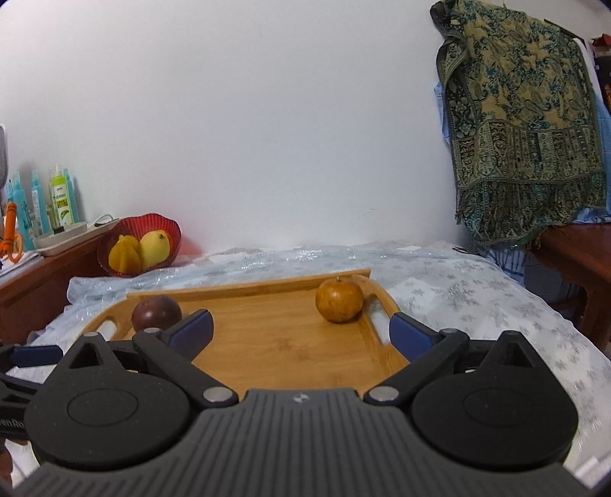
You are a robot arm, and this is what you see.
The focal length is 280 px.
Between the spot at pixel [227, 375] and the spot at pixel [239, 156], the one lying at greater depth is the spot at pixel [239, 156].
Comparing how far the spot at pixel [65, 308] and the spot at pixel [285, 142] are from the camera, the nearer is the spot at pixel [65, 308].
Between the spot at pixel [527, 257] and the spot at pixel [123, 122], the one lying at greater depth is the spot at pixel [123, 122].
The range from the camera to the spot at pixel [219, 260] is 62.3cm.
